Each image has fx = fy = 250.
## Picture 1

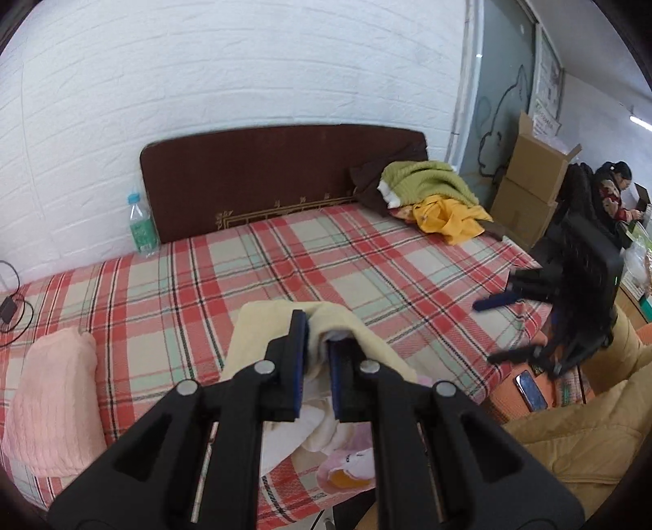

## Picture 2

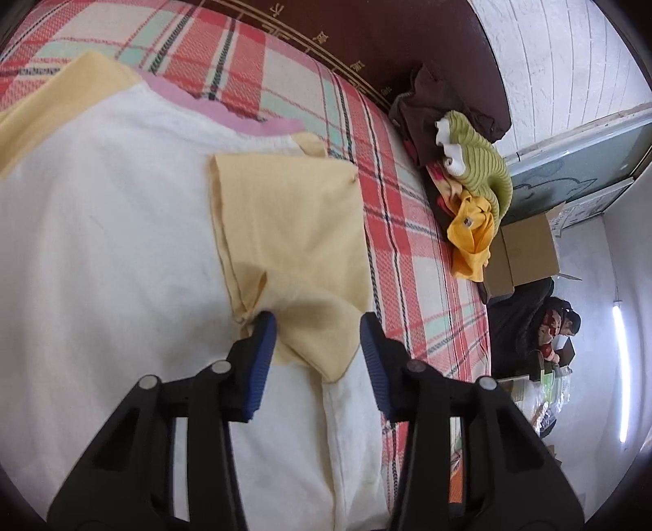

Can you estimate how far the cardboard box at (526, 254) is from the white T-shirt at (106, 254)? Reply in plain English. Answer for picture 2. About 1397 millimetres, straight-line.
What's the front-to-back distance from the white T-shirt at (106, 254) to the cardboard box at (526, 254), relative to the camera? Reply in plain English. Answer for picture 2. By about 841 millimetres.
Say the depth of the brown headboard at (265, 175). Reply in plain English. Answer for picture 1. Estimated at 598 millimetres.
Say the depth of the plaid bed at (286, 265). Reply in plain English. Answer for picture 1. I'd say 544 millimetres.
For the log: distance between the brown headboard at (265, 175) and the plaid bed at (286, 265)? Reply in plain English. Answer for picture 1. My estimate is 238 millimetres.
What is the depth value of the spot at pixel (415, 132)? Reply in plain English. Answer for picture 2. The spot at pixel (415, 132) sits about 305 millimetres away.
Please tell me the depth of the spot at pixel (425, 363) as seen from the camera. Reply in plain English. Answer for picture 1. That's 350 millimetres.
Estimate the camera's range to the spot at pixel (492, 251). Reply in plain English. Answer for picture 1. Approximately 603 millimetres.
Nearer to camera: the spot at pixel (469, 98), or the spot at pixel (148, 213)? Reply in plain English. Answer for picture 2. The spot at pixel (148, 213), it seems.
